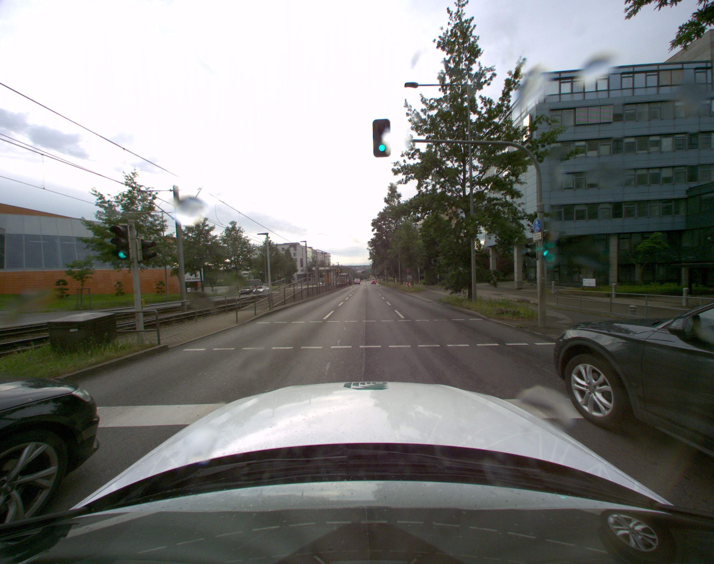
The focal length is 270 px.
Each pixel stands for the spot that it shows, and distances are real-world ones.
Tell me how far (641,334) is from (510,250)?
513 inches

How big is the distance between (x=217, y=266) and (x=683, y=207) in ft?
193

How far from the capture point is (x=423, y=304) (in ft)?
54.5

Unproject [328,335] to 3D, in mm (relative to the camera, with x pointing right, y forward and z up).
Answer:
(-966, 7695, -1569)

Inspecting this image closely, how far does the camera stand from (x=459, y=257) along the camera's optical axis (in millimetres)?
16443

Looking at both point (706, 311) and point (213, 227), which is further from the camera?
point (213, 227)

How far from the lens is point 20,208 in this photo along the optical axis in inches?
1844

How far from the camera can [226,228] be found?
52923 millimetres

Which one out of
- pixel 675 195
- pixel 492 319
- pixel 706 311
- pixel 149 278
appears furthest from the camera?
pixel 149 278

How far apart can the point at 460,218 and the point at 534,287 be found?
2524 centimetres

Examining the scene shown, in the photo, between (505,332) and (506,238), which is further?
(506,238)

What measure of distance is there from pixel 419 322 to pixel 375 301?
10.1m

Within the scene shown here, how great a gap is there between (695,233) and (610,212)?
9506mm

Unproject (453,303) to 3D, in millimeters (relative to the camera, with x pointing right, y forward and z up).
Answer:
(5246, 15368, -1288)

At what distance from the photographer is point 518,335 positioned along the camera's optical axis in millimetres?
7193

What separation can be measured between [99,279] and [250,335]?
1821 inches

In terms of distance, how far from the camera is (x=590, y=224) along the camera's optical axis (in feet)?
94.9

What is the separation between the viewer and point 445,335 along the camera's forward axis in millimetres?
7425

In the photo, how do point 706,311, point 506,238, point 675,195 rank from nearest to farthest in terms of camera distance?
1. point 706,311
2. point 506,238
3. point 675,195

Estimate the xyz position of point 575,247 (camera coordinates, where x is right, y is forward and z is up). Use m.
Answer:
(27.78, 34.78, 4.28)

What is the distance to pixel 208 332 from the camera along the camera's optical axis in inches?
334

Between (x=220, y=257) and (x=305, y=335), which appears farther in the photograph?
(x=220, y=257)

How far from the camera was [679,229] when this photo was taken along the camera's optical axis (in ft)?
94.9
